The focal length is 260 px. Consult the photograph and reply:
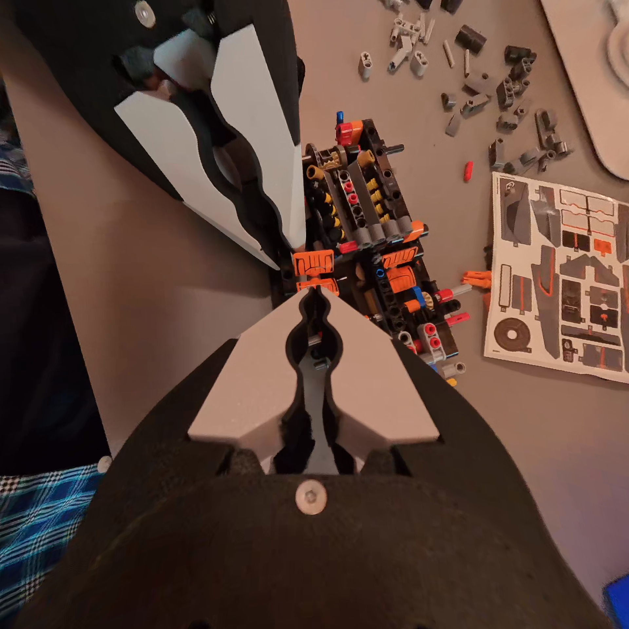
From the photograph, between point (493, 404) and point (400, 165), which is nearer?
point (493, 404)

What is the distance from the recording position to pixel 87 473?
16.9cm

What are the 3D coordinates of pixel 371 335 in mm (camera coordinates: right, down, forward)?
(21, 8, 97)

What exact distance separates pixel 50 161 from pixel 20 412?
0.528 ft

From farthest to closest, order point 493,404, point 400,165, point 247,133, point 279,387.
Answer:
1. point 400,165
2. point 493,404
3. point 247,133
4. point 279,387

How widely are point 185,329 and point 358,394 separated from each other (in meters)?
0.14

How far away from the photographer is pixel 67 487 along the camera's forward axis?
15.8cm

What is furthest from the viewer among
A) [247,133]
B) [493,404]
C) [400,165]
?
[400,165]

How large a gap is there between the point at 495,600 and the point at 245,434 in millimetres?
52

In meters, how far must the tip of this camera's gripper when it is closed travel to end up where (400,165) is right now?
0.13

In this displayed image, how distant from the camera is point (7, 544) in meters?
0.14

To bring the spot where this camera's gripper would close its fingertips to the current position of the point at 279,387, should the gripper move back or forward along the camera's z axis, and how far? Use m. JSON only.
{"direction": "back", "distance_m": 0.076}

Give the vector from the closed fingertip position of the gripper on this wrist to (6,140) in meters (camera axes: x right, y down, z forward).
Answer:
(-0.260, -0.131, 0.070)

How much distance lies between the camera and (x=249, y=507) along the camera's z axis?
0.157 ft

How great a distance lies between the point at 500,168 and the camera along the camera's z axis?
0.711 feet

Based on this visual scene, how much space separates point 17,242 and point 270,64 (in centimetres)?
17.5

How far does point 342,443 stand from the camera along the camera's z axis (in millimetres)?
76

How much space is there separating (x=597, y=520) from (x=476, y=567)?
240 mm

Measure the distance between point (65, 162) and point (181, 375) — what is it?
0.17 metres

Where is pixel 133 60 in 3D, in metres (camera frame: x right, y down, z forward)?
(-0.069, -0.097, 0.101)

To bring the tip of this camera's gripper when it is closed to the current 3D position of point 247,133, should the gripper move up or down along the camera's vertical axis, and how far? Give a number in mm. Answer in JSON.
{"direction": "up", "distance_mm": 64}

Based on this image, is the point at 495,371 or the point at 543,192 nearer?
the point at 495,371

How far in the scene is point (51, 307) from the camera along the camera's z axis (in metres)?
0.16

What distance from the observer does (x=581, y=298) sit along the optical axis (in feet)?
0.65

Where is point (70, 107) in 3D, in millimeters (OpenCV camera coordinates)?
(-171, -145, 184)

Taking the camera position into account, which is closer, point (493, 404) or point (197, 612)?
point (197, 612)

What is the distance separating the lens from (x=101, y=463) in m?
0.17
